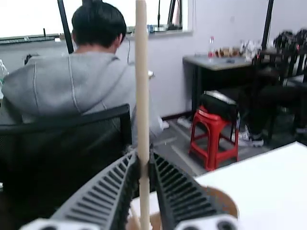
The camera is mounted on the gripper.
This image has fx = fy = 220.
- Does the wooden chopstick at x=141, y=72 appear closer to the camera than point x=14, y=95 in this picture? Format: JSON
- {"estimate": true}
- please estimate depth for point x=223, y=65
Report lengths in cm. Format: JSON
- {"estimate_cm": 238.9}
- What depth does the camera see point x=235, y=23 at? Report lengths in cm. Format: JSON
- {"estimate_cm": 293.1}
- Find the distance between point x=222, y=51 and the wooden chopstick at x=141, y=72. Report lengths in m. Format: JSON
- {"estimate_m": 2.936}
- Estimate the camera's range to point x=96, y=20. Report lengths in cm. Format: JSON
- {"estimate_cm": 73.2}
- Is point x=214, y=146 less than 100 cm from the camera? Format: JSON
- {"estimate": false}
